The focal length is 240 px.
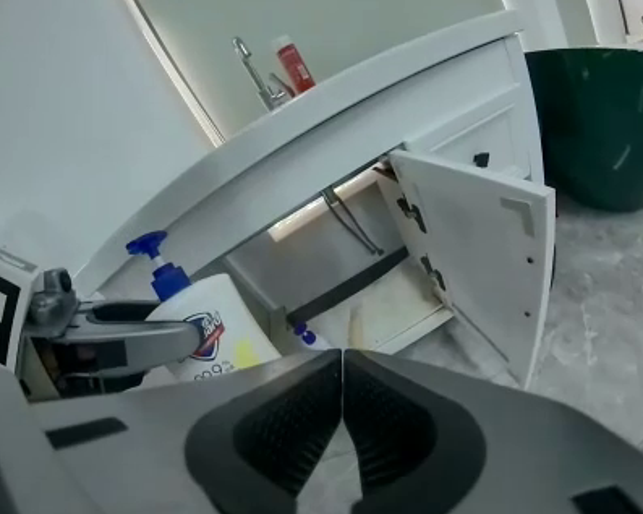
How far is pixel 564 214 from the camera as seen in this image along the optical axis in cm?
83.0

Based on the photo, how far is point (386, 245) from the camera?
3.385ft

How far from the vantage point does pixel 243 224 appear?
401 mm

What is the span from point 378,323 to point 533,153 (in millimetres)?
612

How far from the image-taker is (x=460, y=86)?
0.33m

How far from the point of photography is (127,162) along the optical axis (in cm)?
73.1

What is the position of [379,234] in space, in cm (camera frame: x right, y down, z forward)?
(24.2, -9.2, 99.7)

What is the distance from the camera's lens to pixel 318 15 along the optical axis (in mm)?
660

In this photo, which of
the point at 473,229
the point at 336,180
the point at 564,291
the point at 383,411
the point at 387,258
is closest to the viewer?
the point at 383,411

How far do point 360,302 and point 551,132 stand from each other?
87.6cm

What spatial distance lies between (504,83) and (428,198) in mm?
309

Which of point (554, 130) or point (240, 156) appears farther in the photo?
point (554, 130)

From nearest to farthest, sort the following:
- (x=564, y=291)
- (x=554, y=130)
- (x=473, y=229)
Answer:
(x=473, y=229), (x=554, y=130), (x=564, y=291)

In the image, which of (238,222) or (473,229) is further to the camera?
(238,222)

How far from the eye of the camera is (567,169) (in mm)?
616

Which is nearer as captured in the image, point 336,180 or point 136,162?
point 336,180

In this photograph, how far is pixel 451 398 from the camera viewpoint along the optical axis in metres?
0.06

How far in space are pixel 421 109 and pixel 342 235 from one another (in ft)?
2.17

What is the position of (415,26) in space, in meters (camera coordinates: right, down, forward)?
(0.373, -0.944, 0.704)

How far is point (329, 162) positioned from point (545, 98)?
68.9cm

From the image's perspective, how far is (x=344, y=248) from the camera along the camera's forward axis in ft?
3.33

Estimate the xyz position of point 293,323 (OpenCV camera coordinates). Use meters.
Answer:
(-0.119, 0.284, 1.051)

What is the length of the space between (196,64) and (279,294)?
3.226 feet
